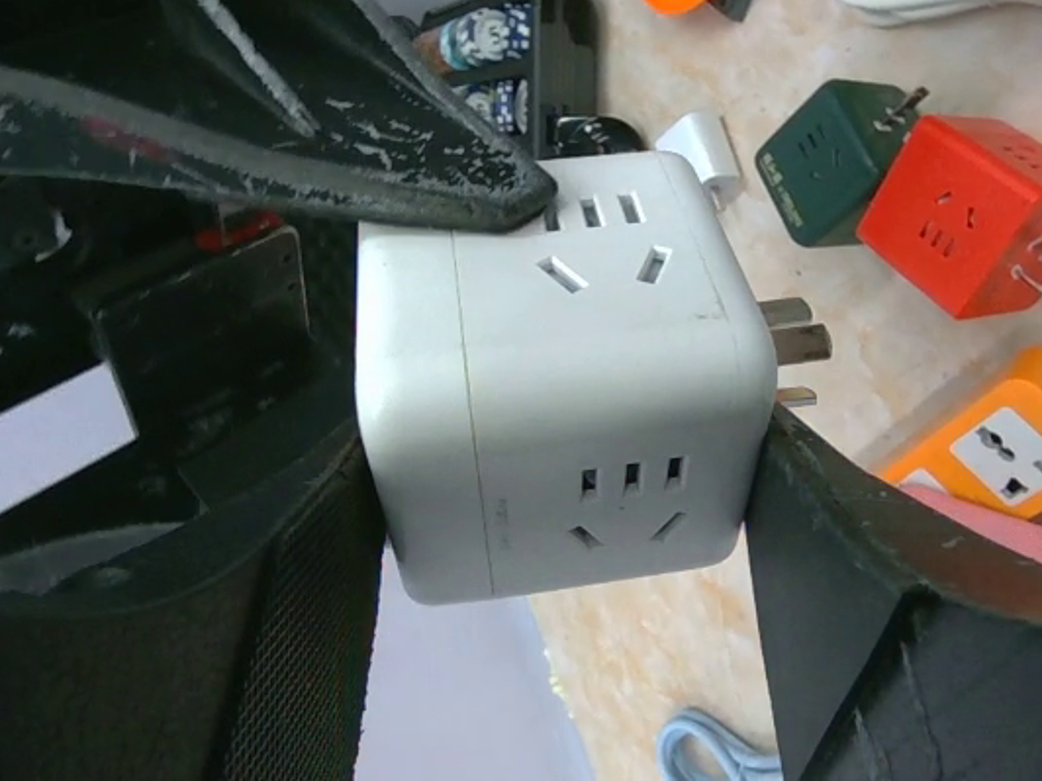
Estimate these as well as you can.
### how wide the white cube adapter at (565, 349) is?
0.056 m

